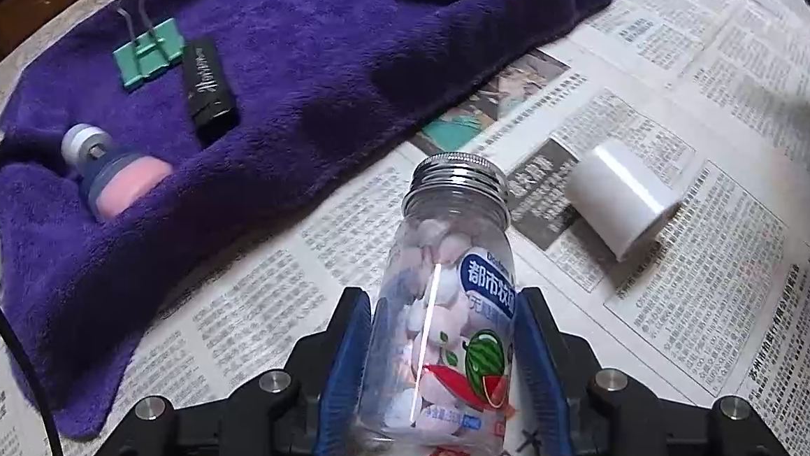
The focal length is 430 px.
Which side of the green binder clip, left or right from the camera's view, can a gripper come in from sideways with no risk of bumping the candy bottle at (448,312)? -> left
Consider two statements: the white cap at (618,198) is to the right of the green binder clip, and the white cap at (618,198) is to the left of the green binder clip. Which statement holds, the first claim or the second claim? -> the first claim
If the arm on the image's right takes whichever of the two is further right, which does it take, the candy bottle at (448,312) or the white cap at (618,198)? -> the white cap
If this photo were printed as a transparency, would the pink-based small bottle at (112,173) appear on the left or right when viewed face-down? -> right
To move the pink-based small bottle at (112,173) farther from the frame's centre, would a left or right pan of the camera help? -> right
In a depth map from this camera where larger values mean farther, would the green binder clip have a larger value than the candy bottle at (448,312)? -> yes
